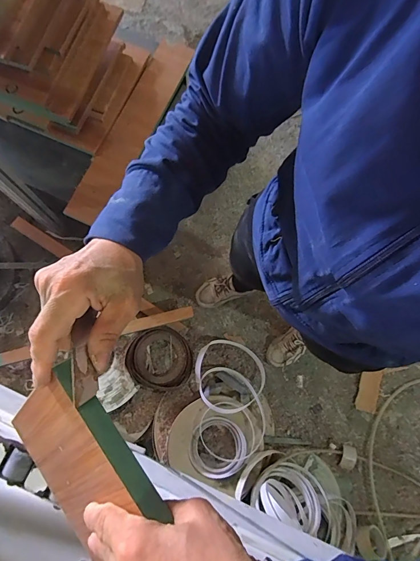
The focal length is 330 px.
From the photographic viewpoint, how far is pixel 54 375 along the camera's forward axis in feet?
0.773

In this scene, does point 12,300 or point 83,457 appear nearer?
point 83,457

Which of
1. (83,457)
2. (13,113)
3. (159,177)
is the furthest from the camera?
(13,113)

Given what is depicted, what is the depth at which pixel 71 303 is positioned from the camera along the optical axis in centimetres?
23.0

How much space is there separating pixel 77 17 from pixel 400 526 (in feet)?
5.850

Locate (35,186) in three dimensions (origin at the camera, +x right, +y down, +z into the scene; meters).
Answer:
(-0.542, -0.291, 1.028)

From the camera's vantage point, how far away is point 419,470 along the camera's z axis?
108.8 centimetres

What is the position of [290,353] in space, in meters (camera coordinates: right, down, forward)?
(0.274, 0.247, 1.125)

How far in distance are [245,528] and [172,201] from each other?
1.103 ft

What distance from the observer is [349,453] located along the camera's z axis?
1.089m

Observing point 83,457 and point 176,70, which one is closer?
point 83,457

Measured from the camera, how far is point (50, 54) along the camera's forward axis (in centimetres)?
85.3

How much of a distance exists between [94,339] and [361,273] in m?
0.193

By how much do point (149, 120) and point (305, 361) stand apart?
3.170ft

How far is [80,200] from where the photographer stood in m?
0.989

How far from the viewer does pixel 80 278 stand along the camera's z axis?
0.234m

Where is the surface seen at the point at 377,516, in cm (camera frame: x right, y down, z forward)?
(53.2, 74.8, 105.5)

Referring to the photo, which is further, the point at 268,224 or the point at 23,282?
the point at 23,282

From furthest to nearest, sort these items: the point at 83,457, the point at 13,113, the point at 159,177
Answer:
the point at 13,113 → the point at 159,177 → the point at 83,457

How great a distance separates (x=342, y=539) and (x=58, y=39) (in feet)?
5.328

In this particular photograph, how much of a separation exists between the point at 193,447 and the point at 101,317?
903 mm

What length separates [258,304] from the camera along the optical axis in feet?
3.956

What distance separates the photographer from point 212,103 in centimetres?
31.4
